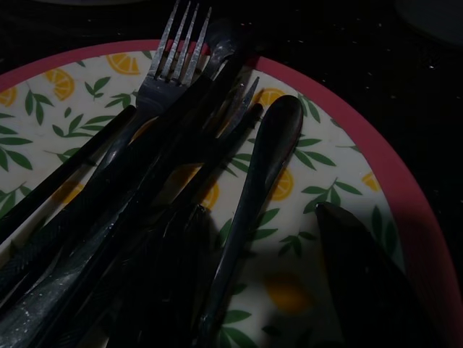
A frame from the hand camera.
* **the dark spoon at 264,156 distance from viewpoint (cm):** 11.2
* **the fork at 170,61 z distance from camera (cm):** 14.5
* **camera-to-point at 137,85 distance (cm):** 14.3
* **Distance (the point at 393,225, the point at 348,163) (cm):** 2.9
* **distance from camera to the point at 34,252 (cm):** 8.3
